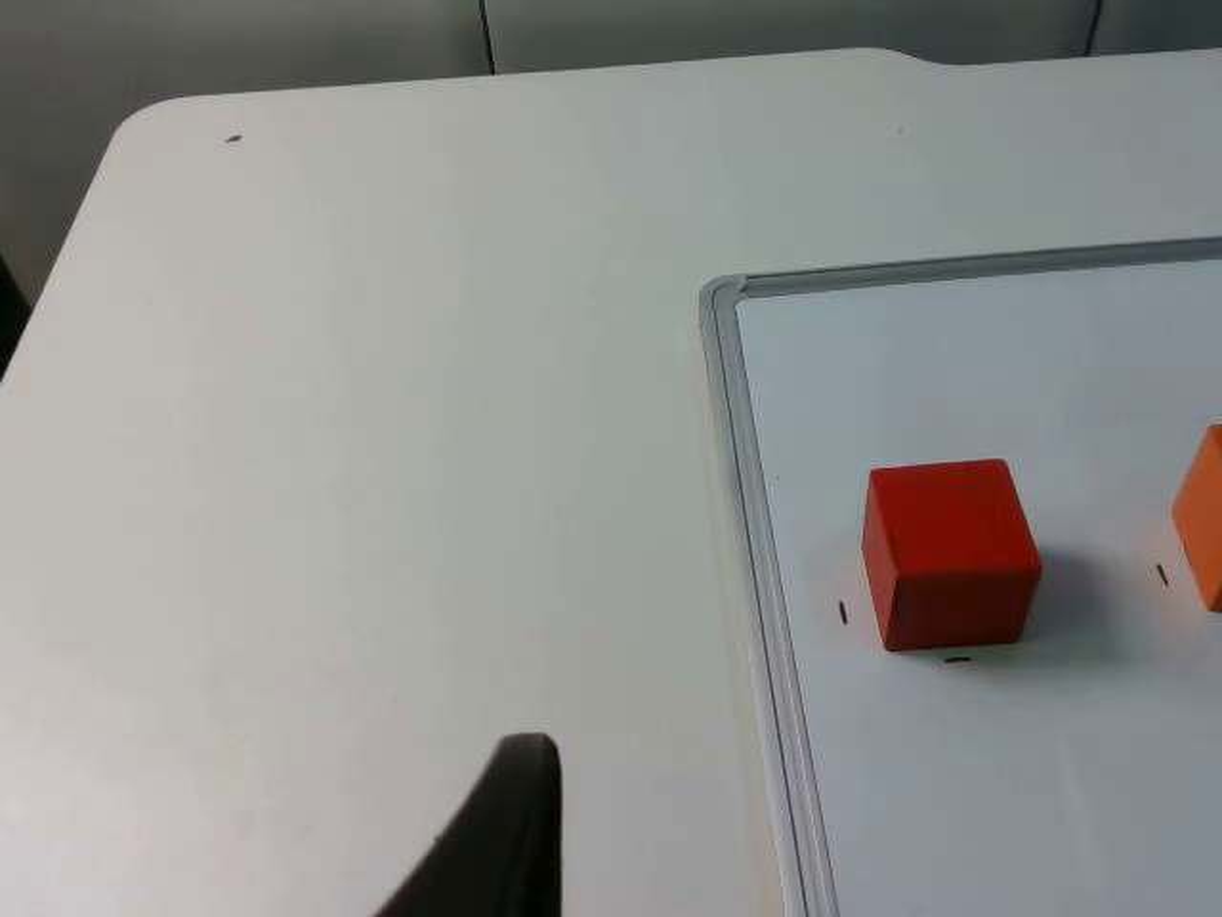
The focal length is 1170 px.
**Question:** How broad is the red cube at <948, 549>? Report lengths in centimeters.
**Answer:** Approx. 6.4 cm.

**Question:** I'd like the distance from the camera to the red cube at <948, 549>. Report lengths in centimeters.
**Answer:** Approx. 41.0 cm.

